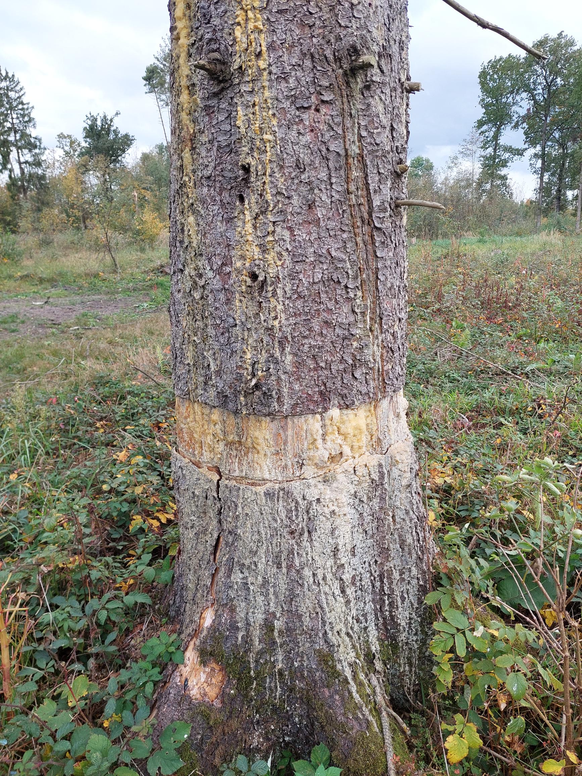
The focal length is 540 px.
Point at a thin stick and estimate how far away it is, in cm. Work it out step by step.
Pixel: (474, 354)
Edges: (417, 326), (530, 383)
Apparent size = sqrt((530 - 417)**2 + (383 - 326)**2) = 127 px
True size ~ 83.0 cm
Depth = focal length * true size / apparent size = 540 * 83.0 / 127 = 352.9 cm
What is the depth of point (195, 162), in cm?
194.6
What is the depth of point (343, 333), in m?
1.961
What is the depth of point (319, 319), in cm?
194.2
